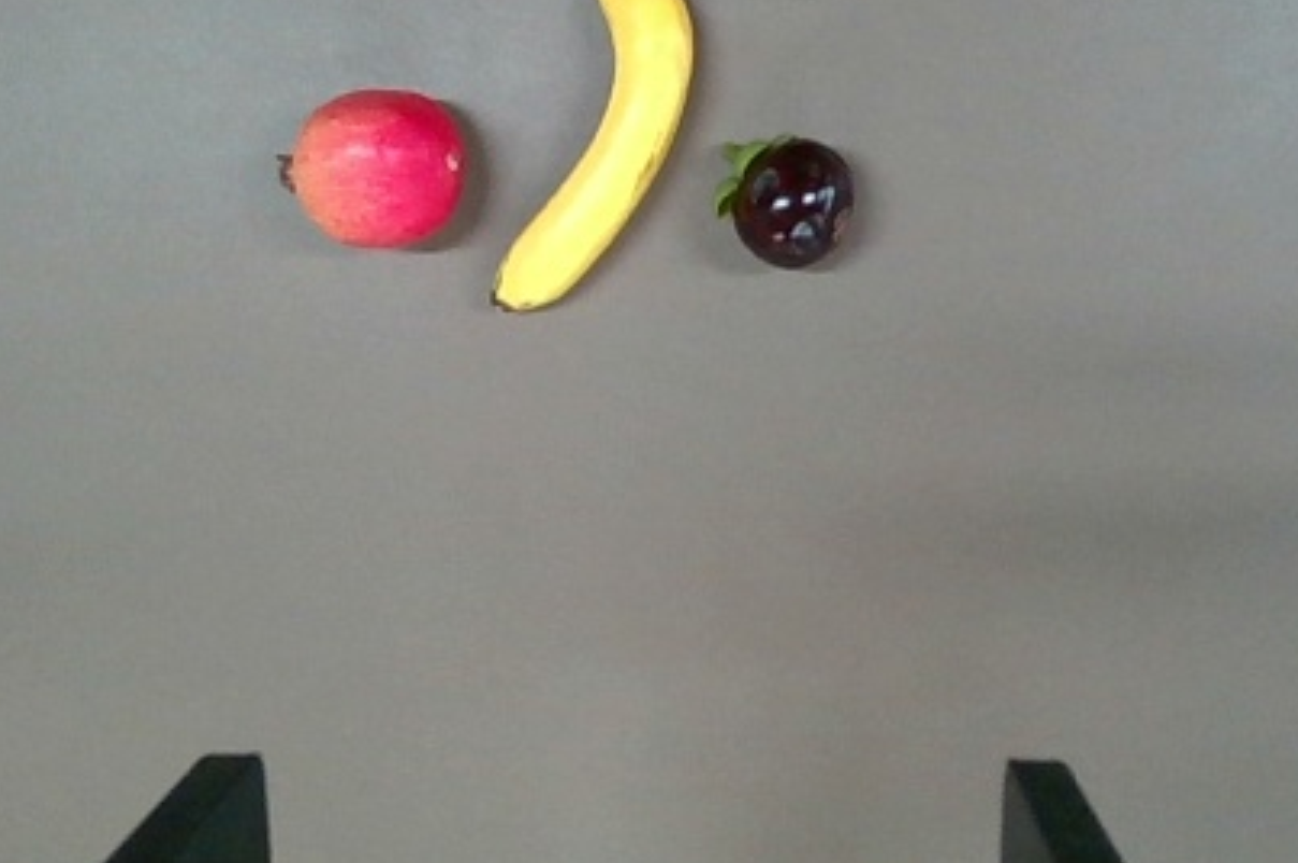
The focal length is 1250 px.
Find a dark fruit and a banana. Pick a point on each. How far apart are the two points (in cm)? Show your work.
Dark fruit: at (784, 194), depth: about 57.8 cm
Banana: at (568, 233), depth: about 59.6 cm
Difference across the image: about 10.3 cm
Depth difference = 59.6 - 57.8 = 1.8 cm
Total distance = sqrt(difference across the image^2 + depth difference^2) = sqrt(10.3^2 + 1.8^2) = 10.5 cm
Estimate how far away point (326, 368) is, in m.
0.650
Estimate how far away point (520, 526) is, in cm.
65.7
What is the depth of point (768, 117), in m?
0.623
